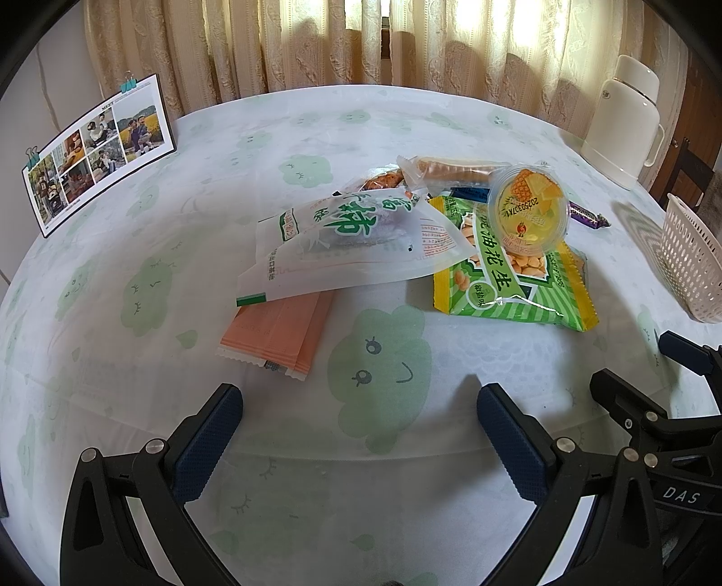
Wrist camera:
Is it the case that pixel column 459, row 129 lies farther from the camera than pixel column 543, row 105?
Answer: No
How far is pixel column 271, row 456 from me, looking through this camera?
Answer: 9.6 cm
How far is pixel column 271, row 456 located from pixel column 260, row 168?
Answer: 24.1 cm
What is the depth value of pixel column 260, row 168?
Answer: 22.9 cm
